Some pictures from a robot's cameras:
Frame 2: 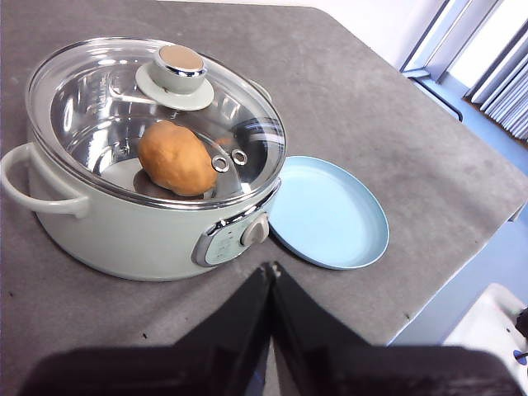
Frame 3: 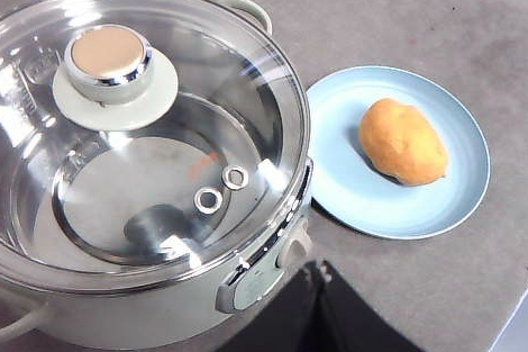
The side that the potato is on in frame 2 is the left.
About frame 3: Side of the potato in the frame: right.
